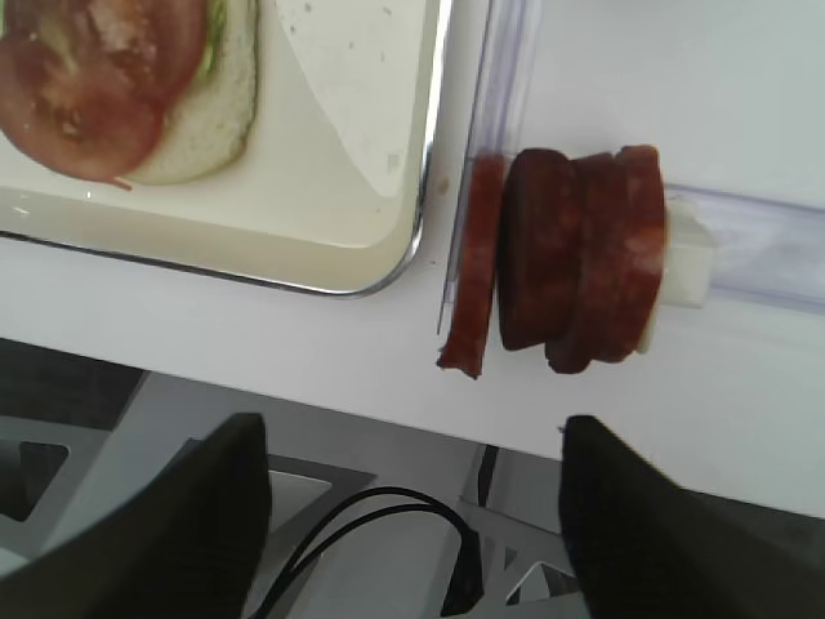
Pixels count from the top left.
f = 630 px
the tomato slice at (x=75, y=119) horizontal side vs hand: left
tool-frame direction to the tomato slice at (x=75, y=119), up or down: up
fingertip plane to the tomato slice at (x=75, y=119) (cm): 11.8
